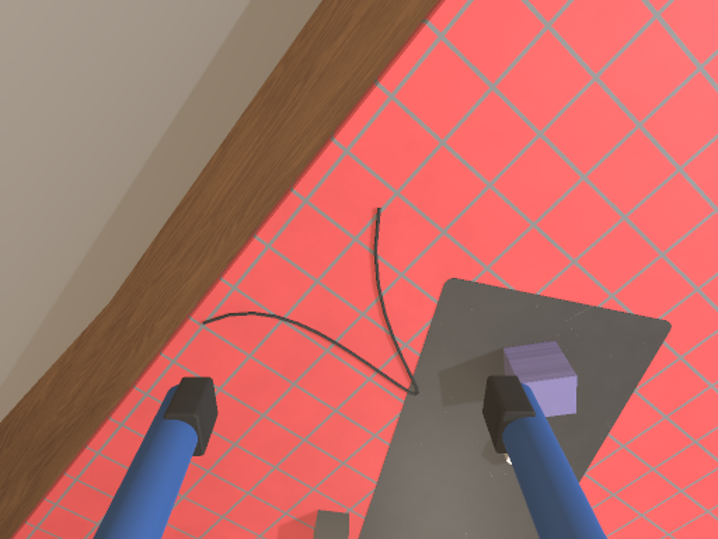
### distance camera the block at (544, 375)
approximately 443 millimetres

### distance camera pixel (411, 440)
approximately 544 millimetres

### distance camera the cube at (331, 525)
approximately 581 millimetres

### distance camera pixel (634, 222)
approximately 430 millimetres

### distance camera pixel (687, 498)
approximately 586 millimetres

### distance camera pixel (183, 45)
approximately 419 millimetres

